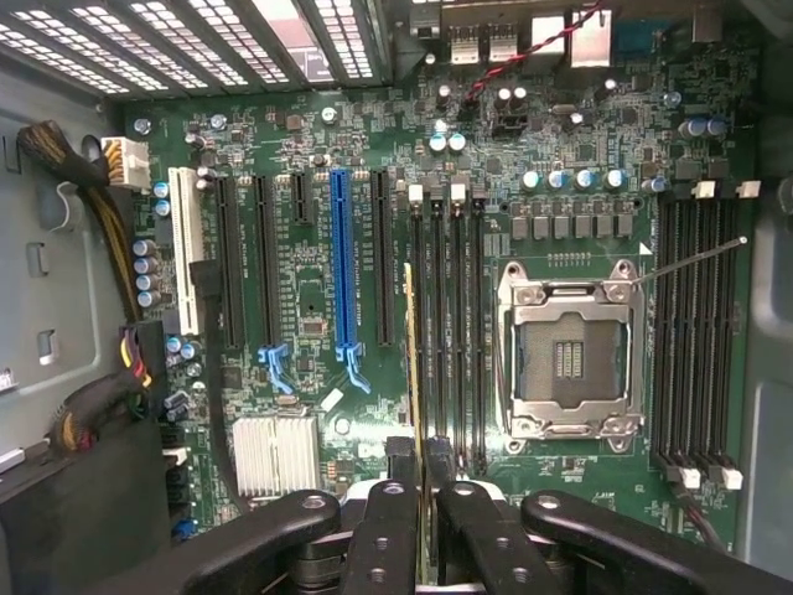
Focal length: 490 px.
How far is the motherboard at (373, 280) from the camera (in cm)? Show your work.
Physical size ≈ 31.7 cm
Opposite edges: (141, 276), (748, 287)
Size in the image = sqrt((748 - 141)^2 + (287 - 276)^2) = 607 px
Distance from the camera = focal length * physical size / size in the image = 490 * 31.7 / 607 = 25.6 cm
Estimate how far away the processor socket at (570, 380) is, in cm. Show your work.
Physical size ≈ 8.3 cm
Opposite edges: (570, 282), (570, 438)
Size in the image = 438 - 282 = 156 px
Distance from the camera = focal length * physical size / size in the image = 490 * 8.3 / 156 = 26.1 cm
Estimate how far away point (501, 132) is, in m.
0.244
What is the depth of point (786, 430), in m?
0.228
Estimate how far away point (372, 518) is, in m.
0.094
